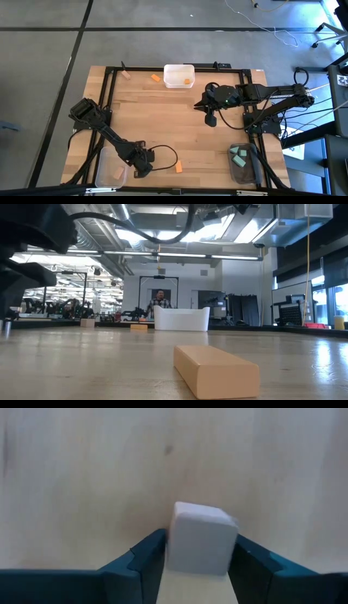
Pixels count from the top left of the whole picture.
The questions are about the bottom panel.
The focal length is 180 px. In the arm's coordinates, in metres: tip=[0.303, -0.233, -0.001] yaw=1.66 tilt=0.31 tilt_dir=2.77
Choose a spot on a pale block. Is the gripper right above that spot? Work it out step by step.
Pale block: at (201, 539)
Going straight down, the gripper lands at: (191, 538)
Offset right in the image ≈ -0.001 m
Offset up in the image ≈ 0.006 m
Image right, in the arm's axes = (cos(yaw), sin(yaw)) = (cos(1.66), sin(1.66)) = (-0.089, 0.996)
Image up, in the arm's axes = (-sin(yaw), cos(yaw)) = (-0.996, -0.089)
Move = offset right × image right + offset up × image up = -0.001 × (-0.089, 0.996) + 0.006 × (-0.996, -0.089) = (-0.006, -0.002) m
New position = tip + move = (0.303, -0.233) + (-0.006, -0.002) = (0.297, -0.235) m
Distance to move = √((-0.006)² + (-0.002)²) = 0.006 m
Lined up (within 0.02 m)? 0.006 < 0.02, so yes
